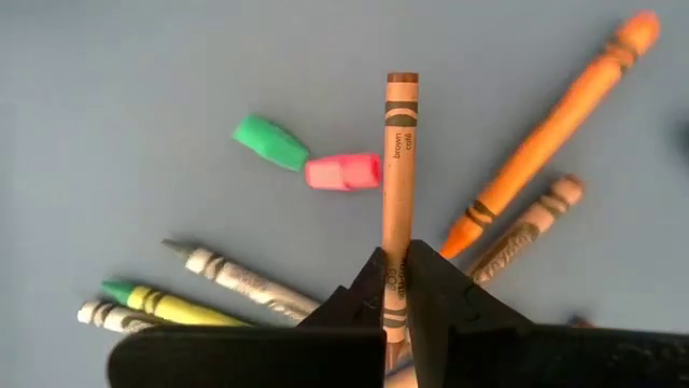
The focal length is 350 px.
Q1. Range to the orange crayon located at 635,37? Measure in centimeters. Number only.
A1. 10.0

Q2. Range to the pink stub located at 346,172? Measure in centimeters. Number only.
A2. 11.5

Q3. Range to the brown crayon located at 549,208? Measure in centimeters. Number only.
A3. 11.4

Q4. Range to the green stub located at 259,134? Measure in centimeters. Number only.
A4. 11.2

